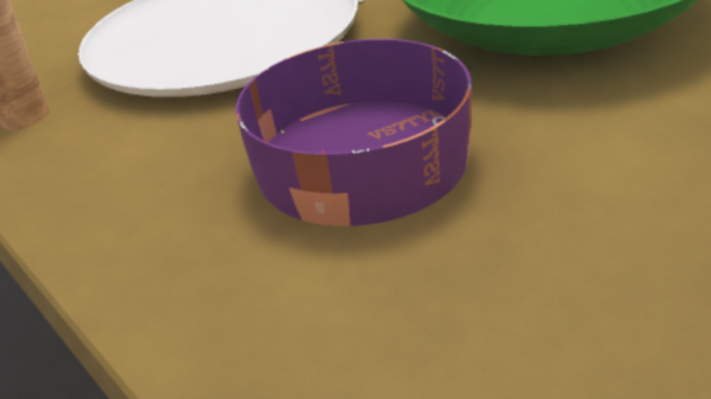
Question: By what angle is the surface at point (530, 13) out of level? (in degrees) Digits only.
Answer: 0

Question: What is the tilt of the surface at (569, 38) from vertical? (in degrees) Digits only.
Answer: 37

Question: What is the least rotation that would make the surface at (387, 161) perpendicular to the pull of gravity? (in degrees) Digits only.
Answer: 89

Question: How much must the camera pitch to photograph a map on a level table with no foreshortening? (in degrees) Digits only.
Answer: 55

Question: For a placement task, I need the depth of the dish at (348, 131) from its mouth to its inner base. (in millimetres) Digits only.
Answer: 34

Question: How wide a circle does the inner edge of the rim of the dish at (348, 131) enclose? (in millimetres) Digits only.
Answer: 102

